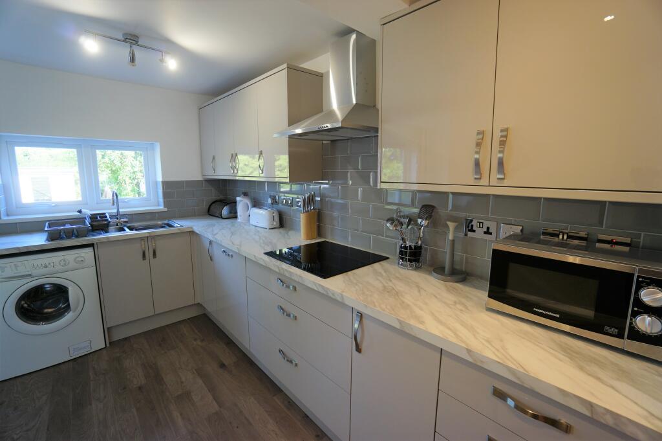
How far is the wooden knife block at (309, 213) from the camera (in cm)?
219.0
